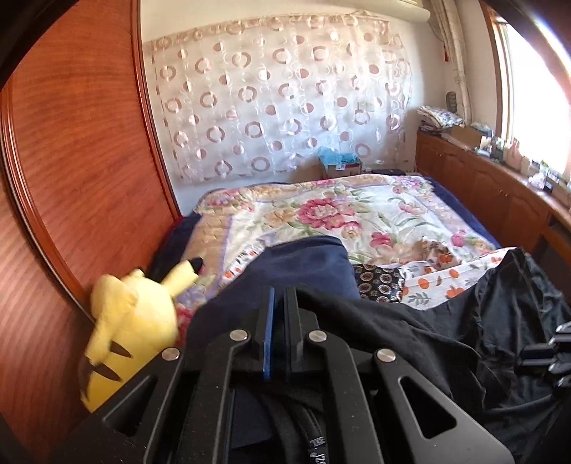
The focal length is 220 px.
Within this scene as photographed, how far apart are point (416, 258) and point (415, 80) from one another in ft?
5.998

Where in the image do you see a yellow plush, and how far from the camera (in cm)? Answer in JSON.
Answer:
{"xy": [132, 321], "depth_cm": 34.7}

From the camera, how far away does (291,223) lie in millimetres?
928

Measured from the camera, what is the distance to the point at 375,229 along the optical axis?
2.716 feet

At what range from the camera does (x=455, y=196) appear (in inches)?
52.43

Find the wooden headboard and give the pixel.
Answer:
(71, 178)

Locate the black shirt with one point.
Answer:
(410, 328)

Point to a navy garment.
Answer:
(307, 264)

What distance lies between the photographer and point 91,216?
0.444m

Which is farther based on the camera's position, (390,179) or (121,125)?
(390,179)

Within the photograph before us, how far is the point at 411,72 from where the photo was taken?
1276 millimetres

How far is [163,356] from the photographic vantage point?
6.4cm

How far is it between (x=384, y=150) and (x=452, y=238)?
130.4 cm

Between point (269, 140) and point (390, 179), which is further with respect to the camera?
point (269, 140)

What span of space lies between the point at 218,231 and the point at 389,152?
5.631ft

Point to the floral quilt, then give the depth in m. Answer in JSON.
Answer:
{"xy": [339, 214], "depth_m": 0.943}

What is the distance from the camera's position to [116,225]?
56.1cm

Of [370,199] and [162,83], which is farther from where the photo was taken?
[162,83]

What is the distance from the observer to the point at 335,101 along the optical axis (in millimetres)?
1509

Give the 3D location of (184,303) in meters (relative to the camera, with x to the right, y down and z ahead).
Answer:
(-0.254, 0.172, 0.532)

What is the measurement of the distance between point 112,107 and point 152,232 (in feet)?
1.735

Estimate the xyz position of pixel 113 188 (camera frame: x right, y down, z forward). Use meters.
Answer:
(-0.540, -0.167, 0.550)
